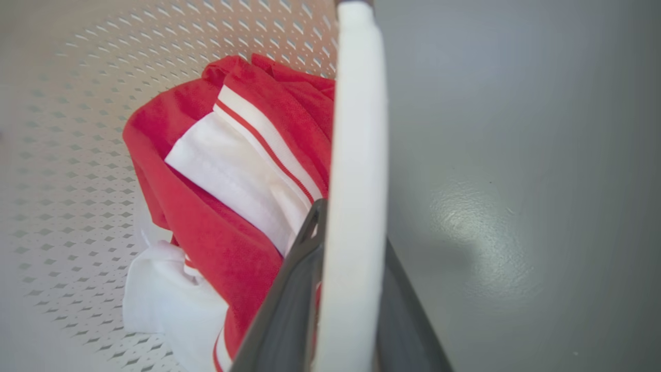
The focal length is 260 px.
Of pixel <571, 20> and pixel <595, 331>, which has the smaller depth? pixel <595, 331>
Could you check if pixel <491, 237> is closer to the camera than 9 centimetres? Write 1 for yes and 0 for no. 0
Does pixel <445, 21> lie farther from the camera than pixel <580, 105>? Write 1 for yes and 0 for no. 1
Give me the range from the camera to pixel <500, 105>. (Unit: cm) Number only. 21.4
